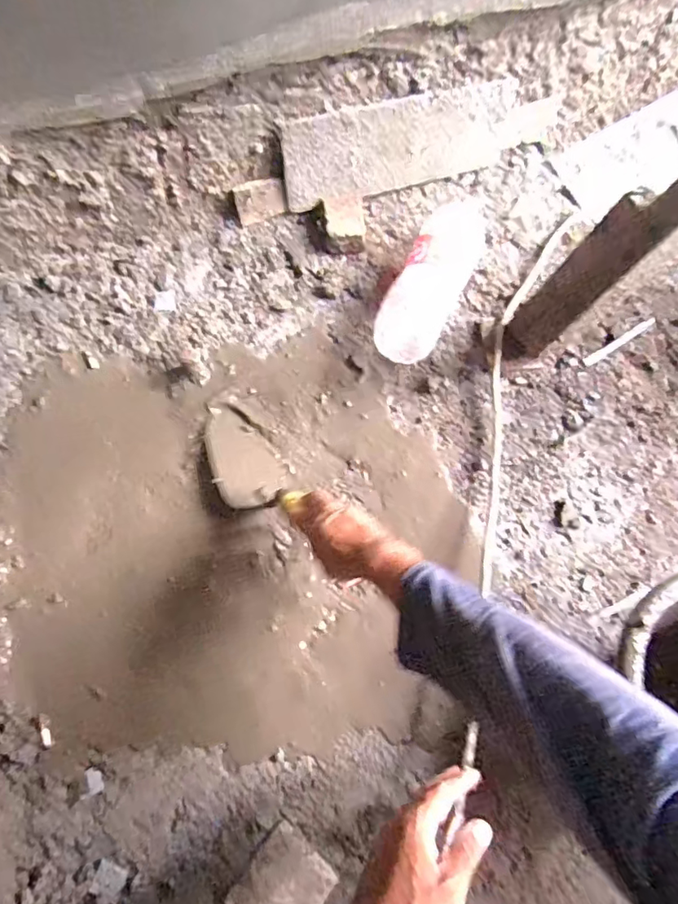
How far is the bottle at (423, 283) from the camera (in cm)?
85.2
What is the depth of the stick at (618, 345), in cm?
84.8
